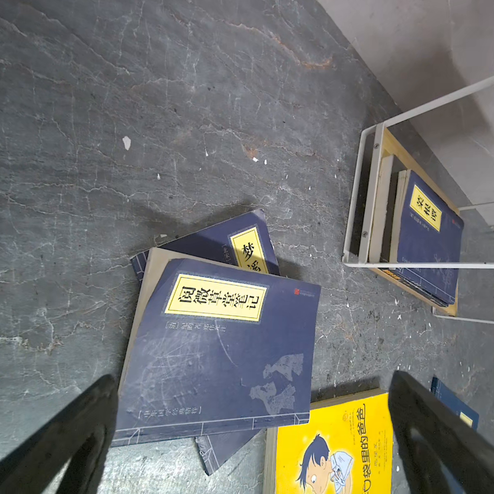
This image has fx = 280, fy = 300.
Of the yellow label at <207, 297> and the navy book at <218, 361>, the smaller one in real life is the yellow label.
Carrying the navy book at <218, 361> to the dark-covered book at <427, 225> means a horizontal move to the right in the frame.
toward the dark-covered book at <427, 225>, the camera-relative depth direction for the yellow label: farther
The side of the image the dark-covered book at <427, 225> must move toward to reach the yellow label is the left.
